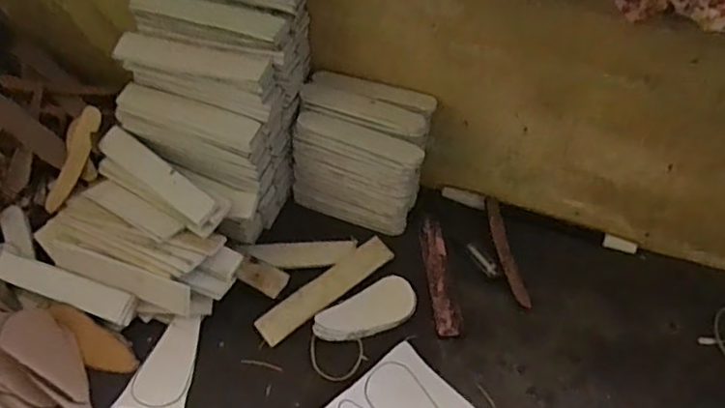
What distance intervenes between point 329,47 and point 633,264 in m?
0.268

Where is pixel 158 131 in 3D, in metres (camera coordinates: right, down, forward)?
(-0.146, -0.051, 0.418)

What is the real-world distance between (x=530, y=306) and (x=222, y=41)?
10.60 inches

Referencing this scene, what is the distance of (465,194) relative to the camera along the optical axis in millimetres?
454

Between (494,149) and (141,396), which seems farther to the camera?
(494,149)

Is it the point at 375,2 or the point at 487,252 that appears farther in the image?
the point at 487,252

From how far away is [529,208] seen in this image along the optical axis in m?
0.448

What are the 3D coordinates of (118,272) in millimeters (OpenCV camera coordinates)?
(-157, 44, 377)

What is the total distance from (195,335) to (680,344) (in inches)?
12.50

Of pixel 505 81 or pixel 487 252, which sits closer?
pixel 505 81

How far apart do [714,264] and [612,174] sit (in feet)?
0.348

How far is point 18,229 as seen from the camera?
1.387 ft

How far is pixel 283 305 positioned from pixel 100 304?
0.385ft

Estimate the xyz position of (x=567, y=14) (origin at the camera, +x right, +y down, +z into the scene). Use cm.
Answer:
(11.7, -10.8, 33.3)

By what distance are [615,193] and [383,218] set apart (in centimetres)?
16.4

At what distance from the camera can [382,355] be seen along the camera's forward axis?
37.2 cm

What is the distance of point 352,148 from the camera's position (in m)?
0.403

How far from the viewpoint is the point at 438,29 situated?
372 millimetres

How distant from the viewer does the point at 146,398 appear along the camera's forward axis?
1.166 feet

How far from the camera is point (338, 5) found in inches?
15.07

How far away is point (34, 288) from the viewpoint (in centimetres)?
39.4
